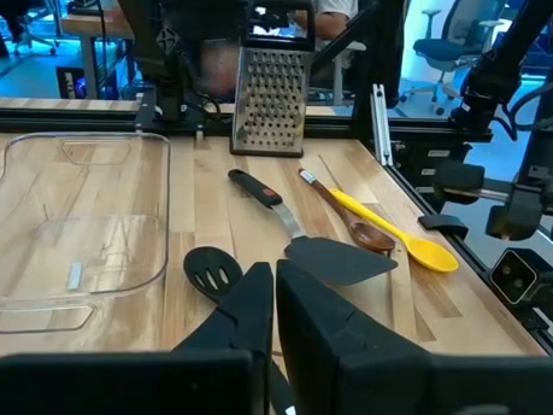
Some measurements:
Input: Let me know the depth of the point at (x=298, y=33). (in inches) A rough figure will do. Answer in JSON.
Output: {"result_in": 23}
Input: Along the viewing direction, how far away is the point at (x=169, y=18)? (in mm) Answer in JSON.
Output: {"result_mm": 592}
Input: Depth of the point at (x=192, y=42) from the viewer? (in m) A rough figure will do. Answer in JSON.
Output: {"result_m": 0.62}
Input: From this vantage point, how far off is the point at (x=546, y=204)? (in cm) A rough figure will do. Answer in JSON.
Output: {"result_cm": 42}
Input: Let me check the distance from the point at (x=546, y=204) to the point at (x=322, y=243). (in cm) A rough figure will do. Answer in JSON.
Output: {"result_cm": 23}
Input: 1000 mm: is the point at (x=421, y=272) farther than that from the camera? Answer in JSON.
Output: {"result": false}
